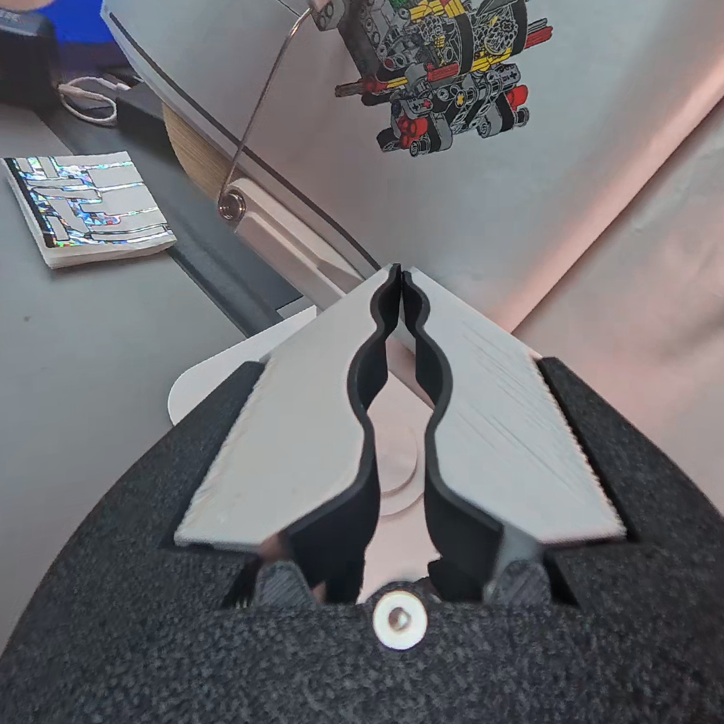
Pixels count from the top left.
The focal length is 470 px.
Could you estimate how far the spot at pixel [30, 543] is from the camera? Use a full sentence. The depth of the spot at pixel [30, 543] is 245 mm.
Hey, which is nearer the camera, the spot at pixel [682, 39] or the spot at pixel [108, 54]? Use a full sentence. Between the spot at pixel [682, 39] and the spot at pixel [108, 54], the lens is nearest to the spot at pixel [682, 39].
What distance separates the spot at pixel [492, 456] from the camera? Use a full sentence. The distance between the lens and the spot at pixel [492, 456] is 76 mm.
